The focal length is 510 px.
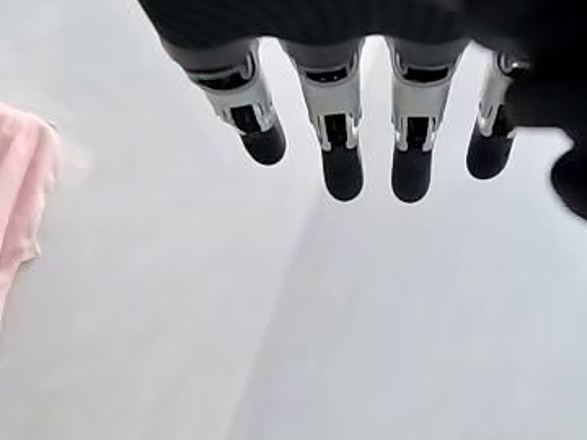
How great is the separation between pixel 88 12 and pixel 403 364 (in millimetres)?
751

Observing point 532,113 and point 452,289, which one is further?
point 452,289

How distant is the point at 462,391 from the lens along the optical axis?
0.776 meters

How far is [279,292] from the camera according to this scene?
118.0cm

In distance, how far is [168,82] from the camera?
3.142ft

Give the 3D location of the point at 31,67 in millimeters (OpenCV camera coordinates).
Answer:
(-364, -212, 836)

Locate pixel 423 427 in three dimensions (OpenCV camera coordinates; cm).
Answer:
(21.4, 34.9, 80.0)

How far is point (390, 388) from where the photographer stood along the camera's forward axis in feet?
2.864

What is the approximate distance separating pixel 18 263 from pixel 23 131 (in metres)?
0.192

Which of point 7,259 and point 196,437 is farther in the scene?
point 196,437

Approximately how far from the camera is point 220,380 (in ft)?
3.665

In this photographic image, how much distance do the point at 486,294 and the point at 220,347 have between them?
57.9cm

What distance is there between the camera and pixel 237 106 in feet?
0.500

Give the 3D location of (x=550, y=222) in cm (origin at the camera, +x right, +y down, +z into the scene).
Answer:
(42.3, 0.1, 78.7)

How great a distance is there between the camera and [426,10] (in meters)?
0.082

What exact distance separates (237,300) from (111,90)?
461 mm

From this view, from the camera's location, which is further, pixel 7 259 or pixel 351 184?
pixel 7 259

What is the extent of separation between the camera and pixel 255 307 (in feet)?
3.764

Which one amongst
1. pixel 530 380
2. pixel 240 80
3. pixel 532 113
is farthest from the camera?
pixel 530 380

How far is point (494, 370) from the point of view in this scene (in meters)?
0.754

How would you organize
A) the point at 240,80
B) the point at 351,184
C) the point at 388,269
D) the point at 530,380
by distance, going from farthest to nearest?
1. the point at 388,269
2. the point at 530,380
3. the point at 351,184
4. the point at 240,80

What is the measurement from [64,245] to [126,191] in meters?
0.130

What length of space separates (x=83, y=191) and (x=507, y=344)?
2.365 feet
